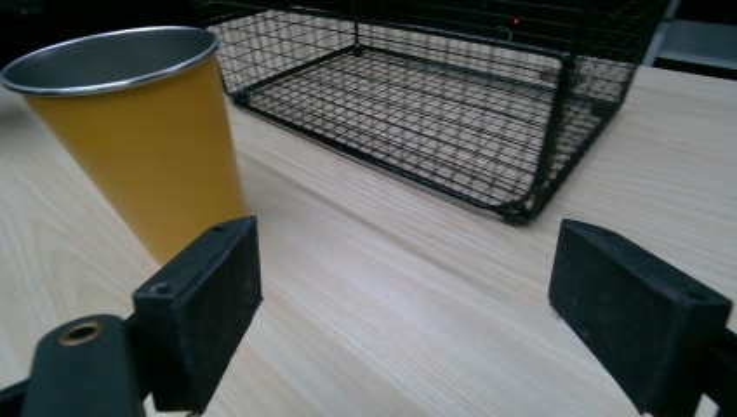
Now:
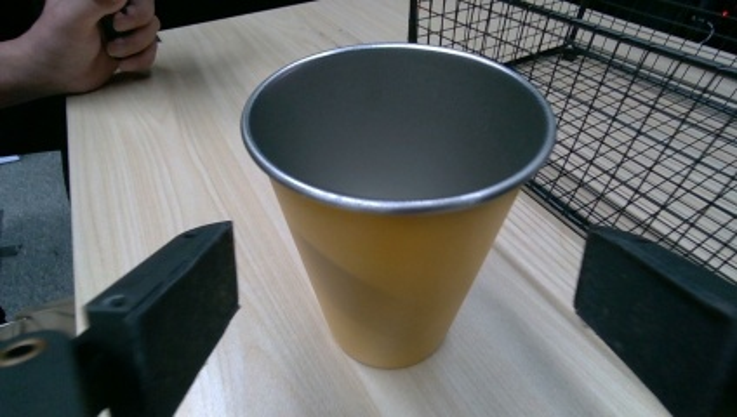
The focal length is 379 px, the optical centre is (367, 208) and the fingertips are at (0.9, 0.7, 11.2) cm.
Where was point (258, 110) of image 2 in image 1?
[17, 70]
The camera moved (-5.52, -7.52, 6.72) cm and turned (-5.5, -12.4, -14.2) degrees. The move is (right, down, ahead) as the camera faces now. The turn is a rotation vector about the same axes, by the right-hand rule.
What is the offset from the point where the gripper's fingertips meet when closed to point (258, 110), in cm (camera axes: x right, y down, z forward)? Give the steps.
In image 1: (17, 70)
Lens distortion: small
Corrected for the turn = (17, 70) rotated by (5.5, 12.4, 14.2) degrees = (175, -14)
Shift in y = -14 - 110 = -124 px
Pixels from centre = -14 - 208 = -222 px
Depth = (focal length * move down - pixels from centre * move ahead) / shift = (379 * (-7.52) - (-222) * 6.72) / (-124) = (-2850.08 - (-1491.84)) / (-124) = -1358.24 / (-124) = 11.0 cm
Right of the camera = (x - centre x) * depth / focal length = (258 - 367) * 11.0 / 379 = -3.2 cm
Down from the camera = (y - centre y) * depth / focal length = (110 - 208) * 11.0 / 379 = -2.8 cm
From the fingertips = (right, down, depth) - fingertips = (-3.2, -2.8, 11.0) - (0.9, 0.7, 11.2) = (-4.1, -3.5, -0.2) cm
Is that point where the fingertips would close? no
